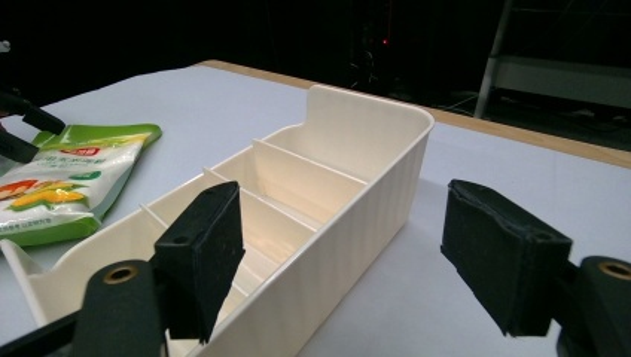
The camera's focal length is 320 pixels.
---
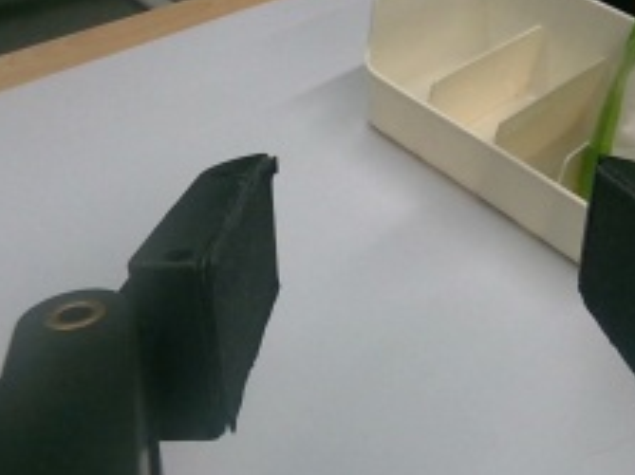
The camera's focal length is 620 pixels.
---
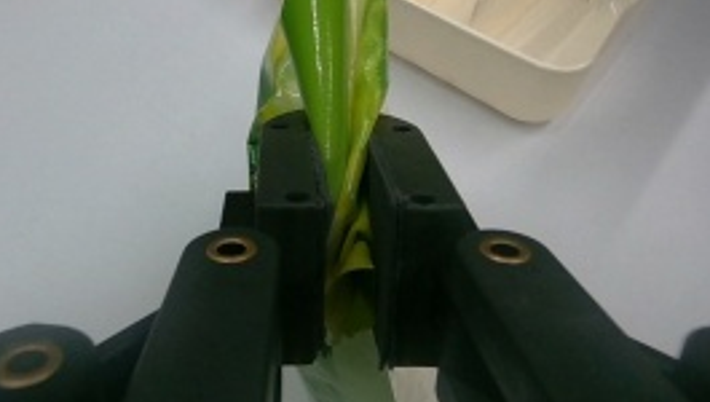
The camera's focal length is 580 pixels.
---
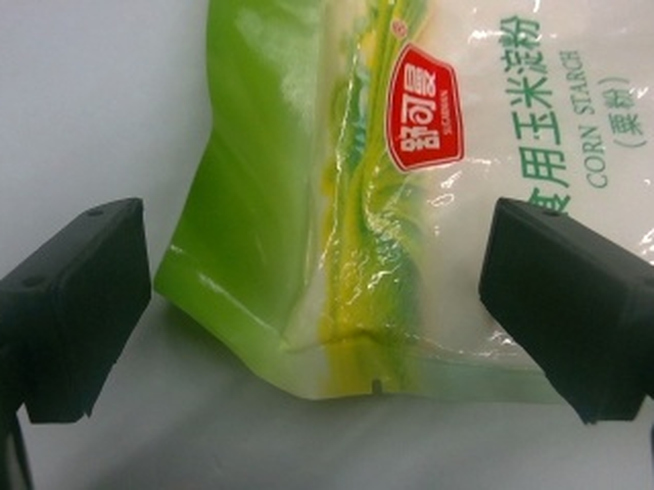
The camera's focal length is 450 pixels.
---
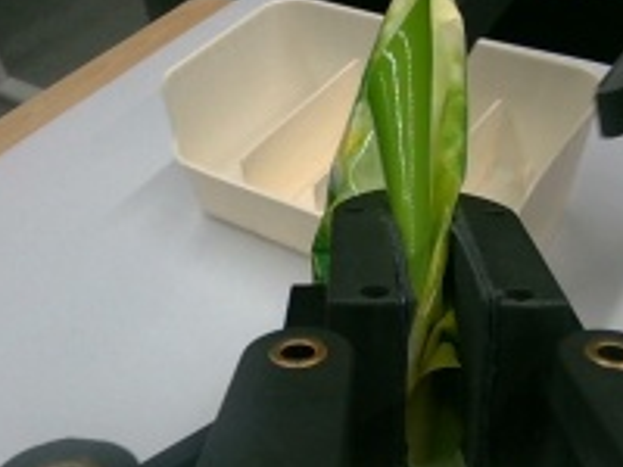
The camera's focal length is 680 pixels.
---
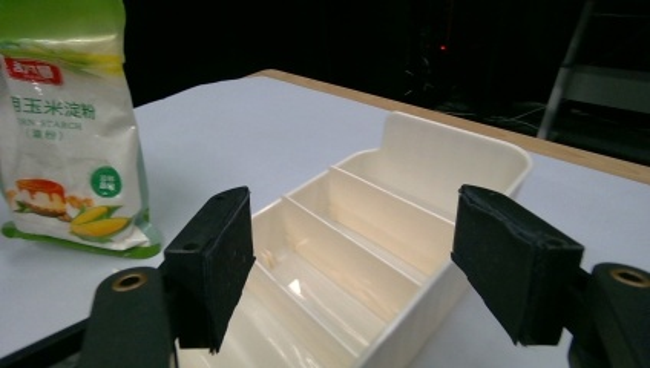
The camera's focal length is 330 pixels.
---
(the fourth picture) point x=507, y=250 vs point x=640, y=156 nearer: Point x=507, y=250.
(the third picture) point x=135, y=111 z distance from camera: 318 millimetres.
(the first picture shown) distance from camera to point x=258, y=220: 231 millimetres.
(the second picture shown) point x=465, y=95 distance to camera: 410 millimetres.
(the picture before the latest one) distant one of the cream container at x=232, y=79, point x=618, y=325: The cream container at x=232, y=79.
